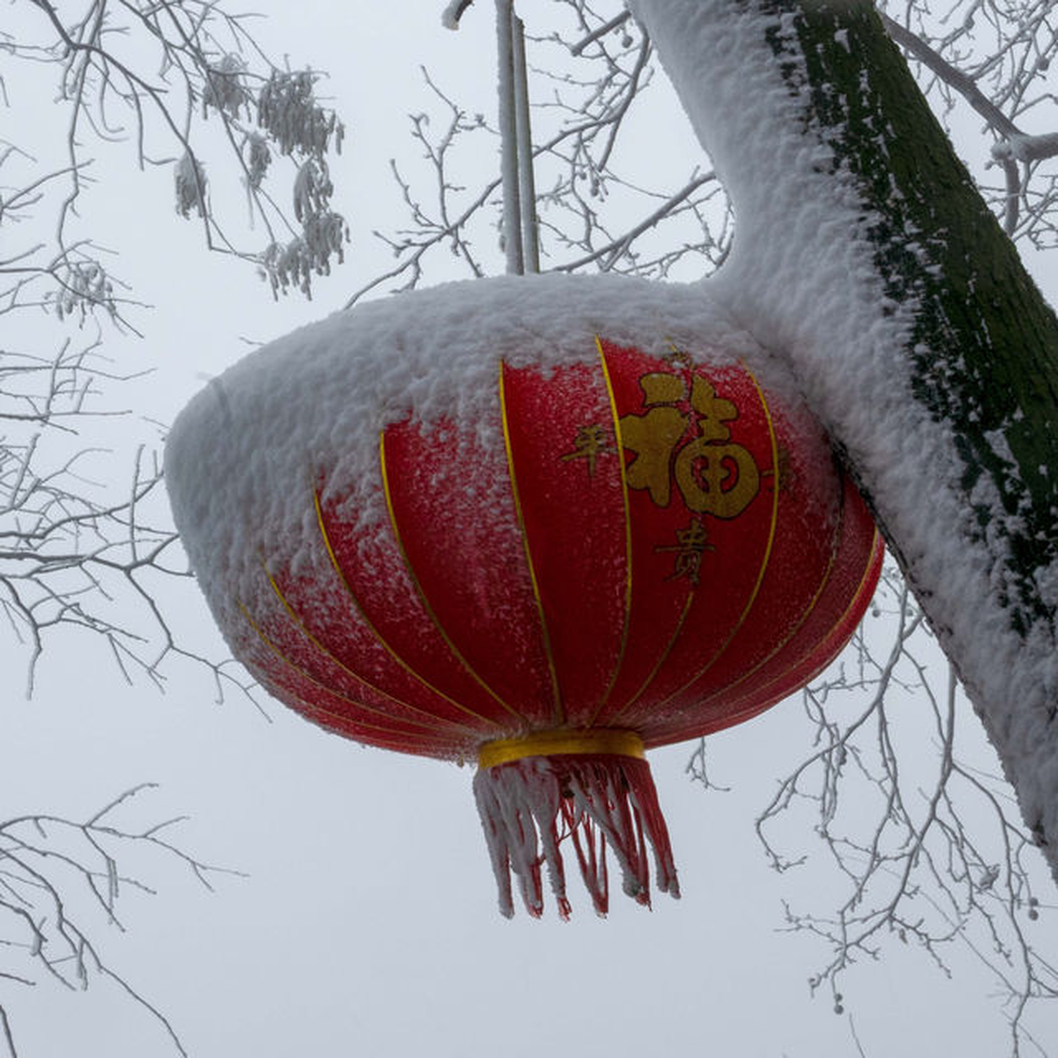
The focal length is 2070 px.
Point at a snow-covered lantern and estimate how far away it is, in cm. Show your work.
Position in the image: (528, 544)
Opposite edges: (166, 460), (855, 624)
Apparent size = sqrt((855 - 166)**2 + (624 - 460)**2) = 708 px
Real size ~ 54.3 cm
Distance from the camera = focal length * real size / apparent size = 2070 * 54.3 / 708 = 158.8 cm
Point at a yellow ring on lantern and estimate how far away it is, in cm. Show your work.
Position in the image: (561, 744)
Opposite edges: (478, 751), (642, 739)
Apparent size = sqrt((642 - 478)**2 + (751 - 739)**2) = 164 px
Real size ~ 13.4 cm
Distance from the camera = focal length * real size / apparent size = 2070 * 13.4 / 164 = 169.1 cm
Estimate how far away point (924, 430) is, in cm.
147.6
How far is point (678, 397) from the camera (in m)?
1.561
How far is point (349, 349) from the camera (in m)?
1.593
